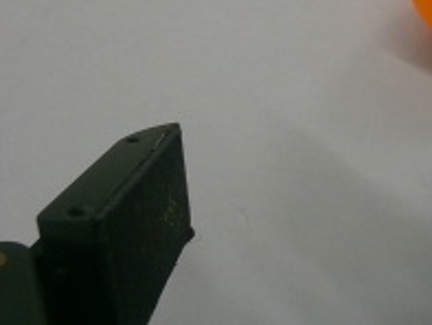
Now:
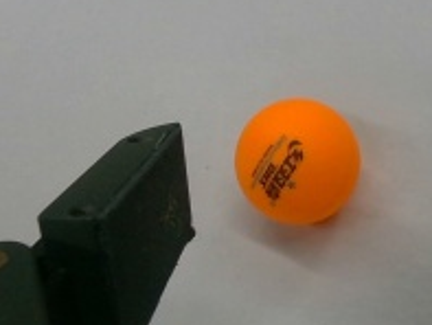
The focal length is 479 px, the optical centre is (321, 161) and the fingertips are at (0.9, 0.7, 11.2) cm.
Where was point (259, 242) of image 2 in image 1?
[413, 64]
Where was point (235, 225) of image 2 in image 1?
[386, 43]
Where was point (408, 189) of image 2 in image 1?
out of view
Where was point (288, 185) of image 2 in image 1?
out of view
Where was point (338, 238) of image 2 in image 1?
out of view
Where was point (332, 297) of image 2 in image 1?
out of view
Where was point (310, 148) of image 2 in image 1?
out of view
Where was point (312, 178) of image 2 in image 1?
out of view
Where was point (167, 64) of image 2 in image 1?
out of view
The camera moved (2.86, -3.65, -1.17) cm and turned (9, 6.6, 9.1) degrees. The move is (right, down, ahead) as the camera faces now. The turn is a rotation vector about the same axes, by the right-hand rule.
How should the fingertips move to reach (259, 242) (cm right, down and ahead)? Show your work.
Same point in image 1: (413, 64)
Lens distortion: small
Without the rotation = (413, 64) rotated by (-9, -6.6, -9.1) degrees = (346, 133)
Shift in y = 133 - 242 = -109 px
Pixels from centre = 133 - 161 = -28 px
Depth = (focal length × move down - pixels from centre × move ahead) / shift = (479 × (-3.65) - (-28) × (-1.17)) / (-109) = (-1748.35 - 32.76) / (-109) = -1781.11 / (-109) = 16.3 cm
Right of the camera = (x - centre x) × depth / focal length = (259 - 321) × 16.3 / 479 = -2.1 cm
Down from the camera = (y - centre y) × depth / focal length = (242 - 161) × 16.3 / 479 = 2.8 cm
Offset = (right, down, depth) - fingertips = (-2.1, 2.8, 16.3) - (0.9, 0.7, 11.2) = (-3.0, 2.1, 5.1) cm
Would the fingertips close on that exact spot? no
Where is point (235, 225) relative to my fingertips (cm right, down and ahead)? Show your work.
Same point in image 1: (386, 43)
Lens distortion: small
Without the rotation = (386, 43) rotated by (-9, -6.6, -9.1) degrees = (317, 117)
Shift in y = 117 - 225 = -108 px
Pixels from centre = 117 - 161 = -44 px
Depth = (focal length × move down - pixels from centre × move ahead) / shift = (479 × (-3.65) - (-44) × (-1.17)) / (-108) = (-1748.35 - 51.48) / (-108) = -1799.83 / (-108) = 16.7 cm
Right of the camera = (x - centre x) × depth / focal length = (235 - 321) × 16.7 / 479 = -3.0 cm
Down from the camera = (y - centre y) × depth / focal length = (225 - 161) × 16.7 / 479 = 2.2 cm
Offset = (right, down, depth) - fingertips = (-3.0, 2.2, 16.7) - (0.9, 0.7, 11.2) = (-3.9, 1.5, 5.5) cm
Would the fingertips close on that exact spot? no
